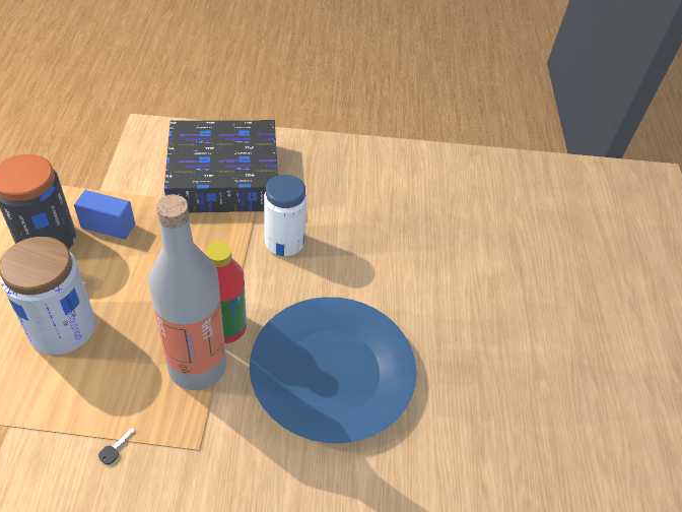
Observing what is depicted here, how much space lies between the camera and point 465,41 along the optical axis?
254.2 centimetres

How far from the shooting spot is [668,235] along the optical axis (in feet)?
3.704

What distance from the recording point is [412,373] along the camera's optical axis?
2.977 ft

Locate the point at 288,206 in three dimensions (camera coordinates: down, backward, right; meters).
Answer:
(-0.068, -0.954, -0.072)

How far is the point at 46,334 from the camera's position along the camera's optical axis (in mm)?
859

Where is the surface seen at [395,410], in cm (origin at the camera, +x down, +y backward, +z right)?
(19.4, -87.2, 6.8)

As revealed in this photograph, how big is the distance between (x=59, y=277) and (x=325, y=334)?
34.9cm

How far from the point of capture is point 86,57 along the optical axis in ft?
7.583

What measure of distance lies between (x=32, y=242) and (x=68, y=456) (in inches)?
10.20

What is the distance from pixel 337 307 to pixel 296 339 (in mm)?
74

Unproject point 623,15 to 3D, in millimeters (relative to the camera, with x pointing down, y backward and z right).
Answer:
(-632, -1841, 744)

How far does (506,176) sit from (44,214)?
734 mm

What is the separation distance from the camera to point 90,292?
96.9 cm

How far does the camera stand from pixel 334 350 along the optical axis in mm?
936

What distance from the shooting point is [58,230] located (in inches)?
38.05

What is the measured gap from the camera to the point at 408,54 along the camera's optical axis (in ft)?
8.077

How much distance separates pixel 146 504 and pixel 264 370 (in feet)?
0.696

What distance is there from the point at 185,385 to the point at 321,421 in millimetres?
178
